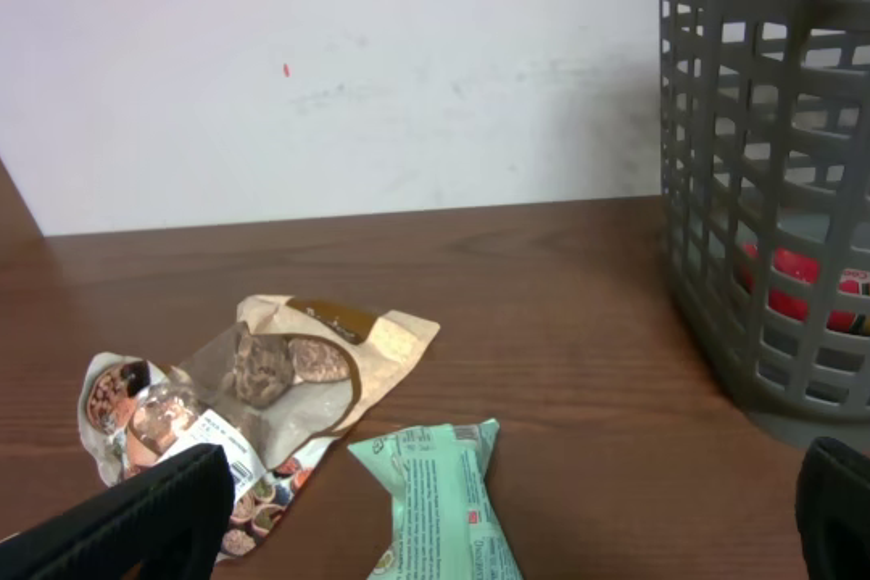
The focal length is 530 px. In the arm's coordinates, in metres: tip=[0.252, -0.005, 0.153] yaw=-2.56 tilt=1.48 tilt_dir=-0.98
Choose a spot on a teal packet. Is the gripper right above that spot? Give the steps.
Teal packet: pixel (427, 461)
Where the gripper would land: below the image
Gap right in the image ≈ -0.032 m
Gap up in the image ≈ 0.106 m
Image right, in the arm's axes = (cos(yaw), sin(yaw)) = (cos(-2.56), sin(-2.56)) = (-0.836, -0.549)
Image up, in the arm's axes = (-sin(yaw), cos(yaw)) = (0.549, -0.836)
Move = gap right × image right + gap up × image up = -0.032 × (-0.836, -0.549) + 0.106 × (0.549, -0.836) = (0.085, -0.071) m
New position = tip + move = (0.252, -0.005) + (0.085, -0.071) = (0.337, -0.076) m
Distance to move = √(0.085² + (-0.071)²) = 0.111 m
Lined up (within 0.02 m)? 0.111 ≥ 0.02, so no
